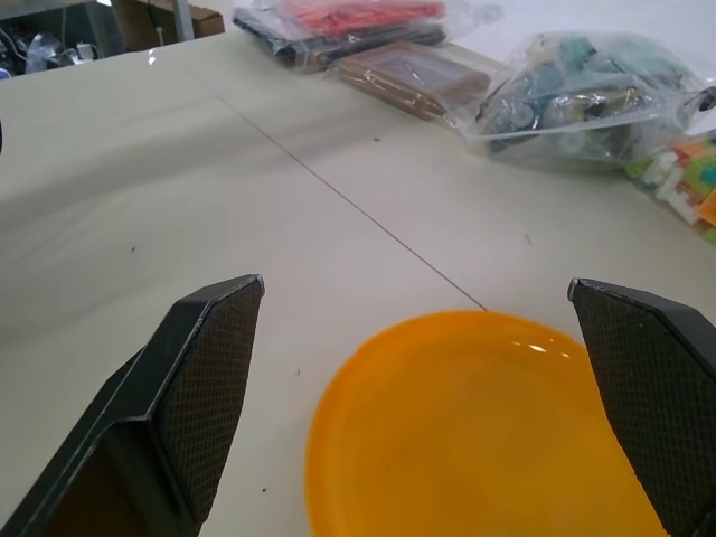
Depth comparison between pixel x=349, y=186 and pixel x=398, y=73: which is farther?
Answer:
pixel x=398, y=73
Depth to pixel x=289, y=122, please. Use inches. Roughly is fine. Say it as you would aloud.
Answer:
twenty-two inches
Is the distance from the camera to pixel x=676, y=403 greater than the distance to pixel x=224, y=153? Answer yes or no.
Answer:
no
Looking at this photo, what's the depth of pixel x=342, y=497? Use inches. Roughly is fine. Say it as you would aloud.
Answer:
nine inches
Let me know whether pixel x=212, y=382 is farther from the camera than 2 inches. Answer yes or no.
Answer:
yes
